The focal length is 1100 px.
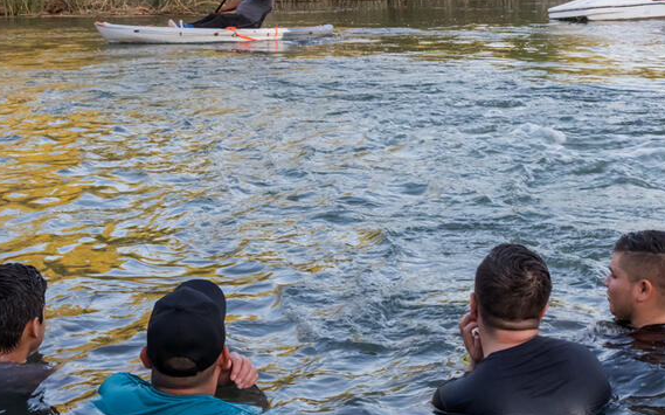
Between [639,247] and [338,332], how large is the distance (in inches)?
64.9

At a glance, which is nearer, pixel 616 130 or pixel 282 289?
pixel 282 289

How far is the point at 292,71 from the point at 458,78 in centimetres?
274

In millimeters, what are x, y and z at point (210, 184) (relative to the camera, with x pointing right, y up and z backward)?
(-1012, 200, -9421)

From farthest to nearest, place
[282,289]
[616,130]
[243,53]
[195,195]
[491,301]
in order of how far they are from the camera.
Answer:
[243,53] > [616,130] > [195,195] > [282,289] > [491,301]

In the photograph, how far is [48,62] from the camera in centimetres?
1800

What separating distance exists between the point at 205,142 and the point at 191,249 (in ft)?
13.1

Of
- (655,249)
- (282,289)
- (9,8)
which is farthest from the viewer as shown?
(9,8)

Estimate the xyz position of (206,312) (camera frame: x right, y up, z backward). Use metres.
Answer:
(-0.48, -0.40, -4.34)

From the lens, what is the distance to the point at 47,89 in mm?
15067

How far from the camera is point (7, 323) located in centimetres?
500

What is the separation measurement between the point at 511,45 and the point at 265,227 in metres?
13.6

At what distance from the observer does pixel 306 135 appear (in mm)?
11659

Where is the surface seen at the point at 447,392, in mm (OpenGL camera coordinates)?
(474, -763, -4574)

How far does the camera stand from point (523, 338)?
4.45 meters

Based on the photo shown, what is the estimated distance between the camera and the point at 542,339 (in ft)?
14.7

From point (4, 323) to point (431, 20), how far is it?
22679 mm

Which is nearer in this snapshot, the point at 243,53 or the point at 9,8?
the point at 243,53

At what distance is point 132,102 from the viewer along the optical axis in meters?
14.0

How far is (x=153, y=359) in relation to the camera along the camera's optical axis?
442 cm

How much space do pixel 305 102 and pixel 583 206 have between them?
6100mm

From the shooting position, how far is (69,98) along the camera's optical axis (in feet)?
46.9

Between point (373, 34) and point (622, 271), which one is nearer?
point (622, 271)
